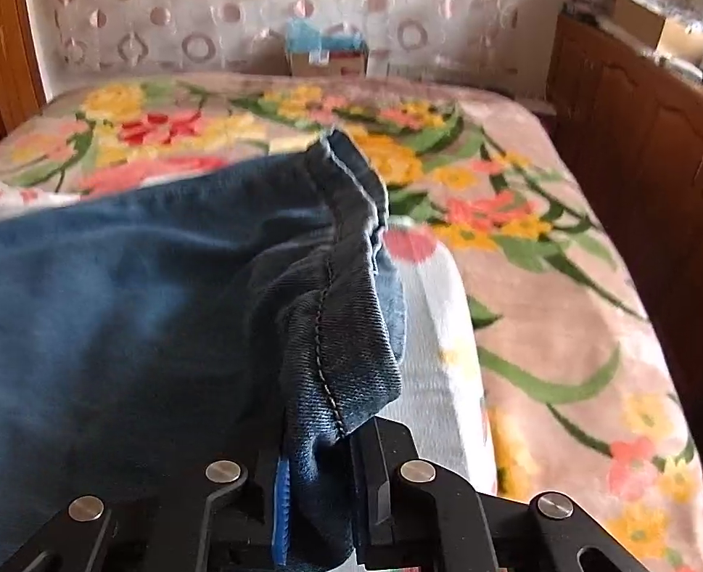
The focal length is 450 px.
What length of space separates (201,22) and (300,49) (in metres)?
0.477

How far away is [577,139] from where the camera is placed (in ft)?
5.243

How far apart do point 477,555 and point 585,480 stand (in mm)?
508

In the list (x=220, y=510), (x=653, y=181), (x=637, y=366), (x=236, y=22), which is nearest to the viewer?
(x=220, y=510)

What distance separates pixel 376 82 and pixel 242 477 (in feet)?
4.583

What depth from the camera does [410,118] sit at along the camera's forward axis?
1.139 m

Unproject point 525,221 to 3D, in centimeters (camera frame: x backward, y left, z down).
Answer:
(-83.6, -33.7, -12.3)

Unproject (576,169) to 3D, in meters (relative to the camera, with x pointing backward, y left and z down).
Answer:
(-1.620, -0.894, -0.451)

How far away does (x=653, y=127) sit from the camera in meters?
1.129

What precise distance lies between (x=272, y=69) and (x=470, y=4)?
2.934 feet

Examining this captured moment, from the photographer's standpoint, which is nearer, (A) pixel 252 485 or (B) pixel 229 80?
(A) pixel 252 485

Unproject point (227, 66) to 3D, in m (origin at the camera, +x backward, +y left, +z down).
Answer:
(-1.802, 0.531, -0.964)

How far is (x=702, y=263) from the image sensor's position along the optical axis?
0.958m

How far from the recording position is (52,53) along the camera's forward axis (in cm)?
168.1

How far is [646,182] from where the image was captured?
3.917ft

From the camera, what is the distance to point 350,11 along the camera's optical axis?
1.657 meters

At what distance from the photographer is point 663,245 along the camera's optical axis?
1.124 m

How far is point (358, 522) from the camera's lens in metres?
0.071

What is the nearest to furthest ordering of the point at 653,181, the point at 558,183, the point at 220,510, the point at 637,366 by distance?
the point at 220,510 < the point at 637,366 < the point at 558,183 < the point at 653,181

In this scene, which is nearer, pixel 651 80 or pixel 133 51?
pixel 651 80

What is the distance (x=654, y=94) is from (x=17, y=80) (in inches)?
99.59

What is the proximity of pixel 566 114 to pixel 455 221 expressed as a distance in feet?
4.056

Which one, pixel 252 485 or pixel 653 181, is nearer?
pixel 252 485
